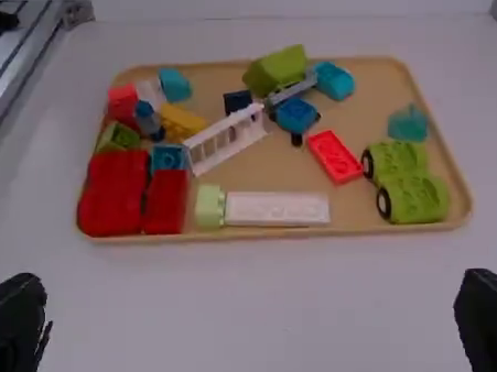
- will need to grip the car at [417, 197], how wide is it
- about 0.064 m
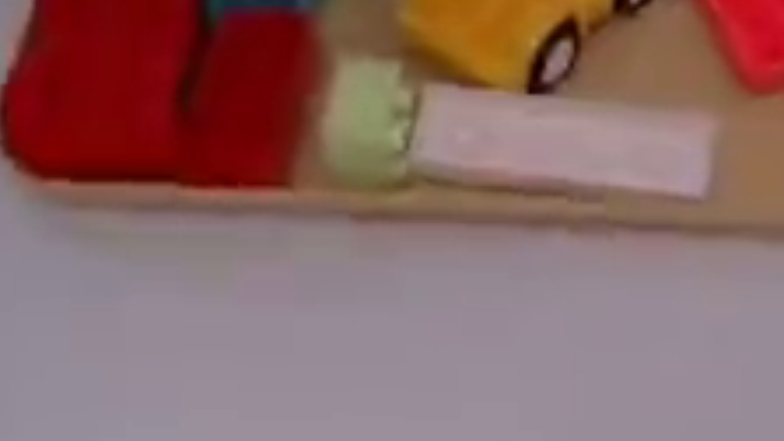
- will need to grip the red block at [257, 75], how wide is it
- about 0.038 m
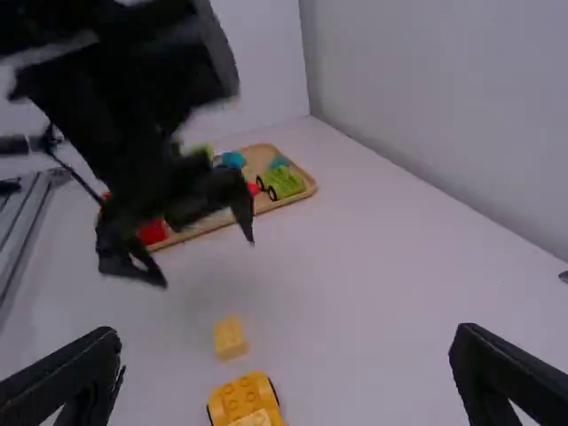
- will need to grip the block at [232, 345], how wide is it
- about 0.030 m
